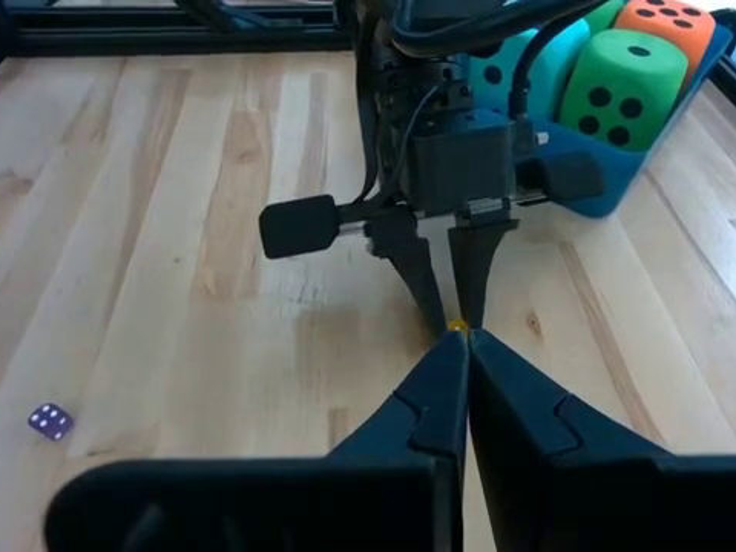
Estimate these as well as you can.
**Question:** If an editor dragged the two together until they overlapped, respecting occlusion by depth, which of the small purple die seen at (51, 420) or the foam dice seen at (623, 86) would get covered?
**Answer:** The foam dice.

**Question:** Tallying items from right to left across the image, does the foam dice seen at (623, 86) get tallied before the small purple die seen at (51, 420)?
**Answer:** Yes.

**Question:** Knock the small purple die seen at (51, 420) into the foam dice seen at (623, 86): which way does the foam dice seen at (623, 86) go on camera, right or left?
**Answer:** Right.

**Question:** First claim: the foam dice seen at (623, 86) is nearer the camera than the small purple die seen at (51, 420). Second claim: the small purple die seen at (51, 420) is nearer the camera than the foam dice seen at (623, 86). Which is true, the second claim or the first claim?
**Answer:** The second claim.

